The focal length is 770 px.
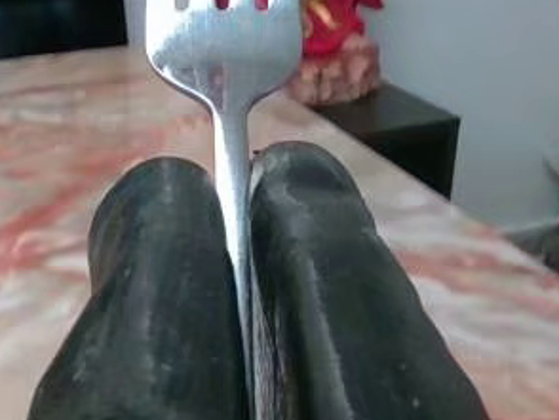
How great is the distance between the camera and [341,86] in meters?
1.209

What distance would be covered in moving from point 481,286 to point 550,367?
0.071 m

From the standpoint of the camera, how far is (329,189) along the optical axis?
0.315ft

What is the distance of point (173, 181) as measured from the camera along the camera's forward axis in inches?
3.68

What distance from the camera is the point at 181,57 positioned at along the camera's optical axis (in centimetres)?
10.9

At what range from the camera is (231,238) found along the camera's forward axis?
3.69 inches

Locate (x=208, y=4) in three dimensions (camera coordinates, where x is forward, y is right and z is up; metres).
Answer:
(0.113, -0.011, 0.030)

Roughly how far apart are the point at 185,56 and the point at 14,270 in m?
0.330

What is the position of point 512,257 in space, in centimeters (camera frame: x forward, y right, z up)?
(43.5, 12.7, -2.7)

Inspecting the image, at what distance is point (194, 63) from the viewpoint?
109mm

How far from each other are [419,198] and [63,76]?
0.440 meters

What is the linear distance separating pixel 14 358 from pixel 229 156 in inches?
10.65

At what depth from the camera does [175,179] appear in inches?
3.71

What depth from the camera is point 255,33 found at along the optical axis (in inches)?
4.41
